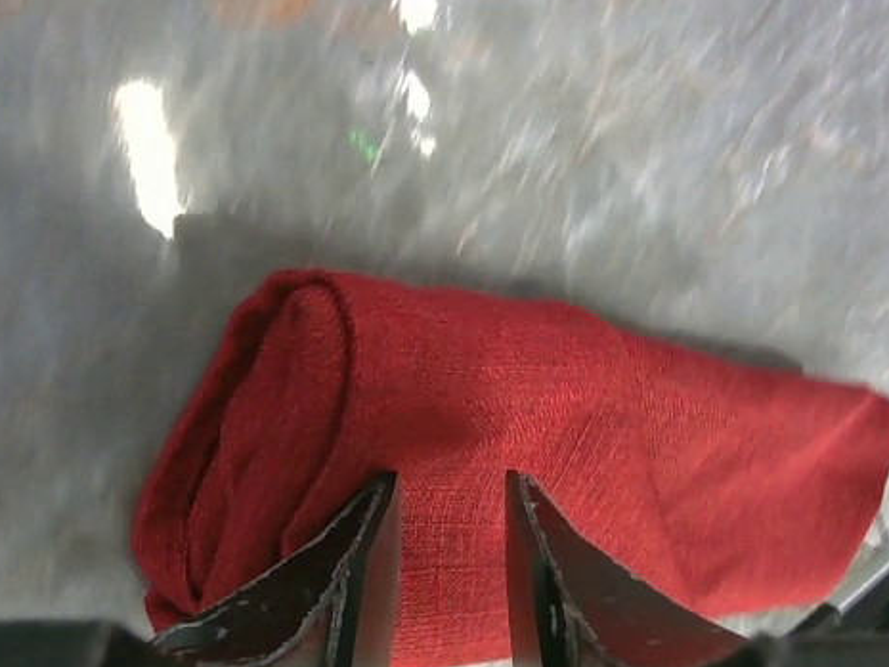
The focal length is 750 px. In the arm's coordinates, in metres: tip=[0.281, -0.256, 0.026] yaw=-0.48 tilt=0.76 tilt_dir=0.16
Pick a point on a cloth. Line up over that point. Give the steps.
Cloth: pixel (725, 478)
Spot straight below the gripper: (441, 488)
Error right in the picture ≈ 0.106 m
Error up in the picture ≈ -0.039 m
Picture right, in the arm's axes = (cos(yaw), sin(yaw)) = (cos(-0.48), sin(-0.48)) = (0.887, -0.462)
Picture up, in the arm's axes = (-sin(yaw), cos(yaw)) = (0.462, 0.887)
Move = error right · picture right + error up · picture up = 0.106 · (0.887, -0.462) + (-0.039) · (0.462, 0.887) = (0.076, -0.084) m
New position = tip + move = (0.281, -0.256) + (0.076, -0.084) = (0.357, -0.340) m
Distance to move = √(0.076² + (-0.084)²) = 0.113 m
Already lined up (within 0.02 m)? 0.113 ≥ 0.02, so no
